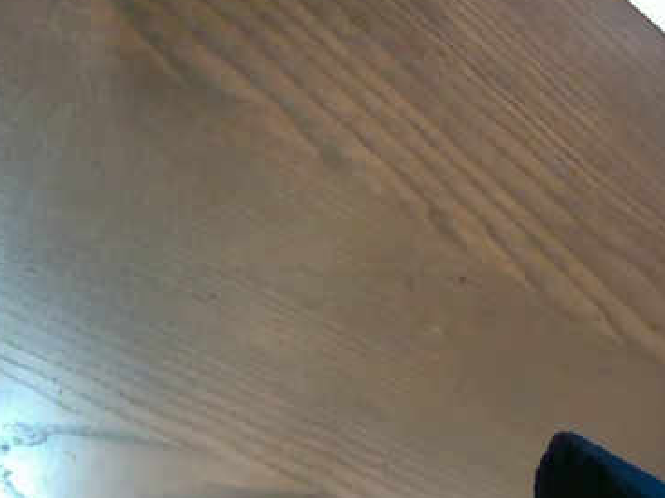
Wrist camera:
How far does the camera sit from point 323,328? A rough figure will do. Tell me briefly.
Around 0.35 m.
How far does the camera sit from point 346,104? A rough figure will do. Tell me briefly.
Around 0.33 m.
How far does the camera sit from point 470,194? A rough figure will do. Tell me briefly.
Around 0.37 m.
How far does the camera sit from point 229,136? A rough figure will do. Tell me briefly.
Around 0.30 m.
How far does the camera sit from point 569,263? A rough figure will do. Tell me briefly.
Around 0.42 m.
How far does the camera sit from point 260,247? A rough figure will do. Tell me briefly.
Around 0.32 m.
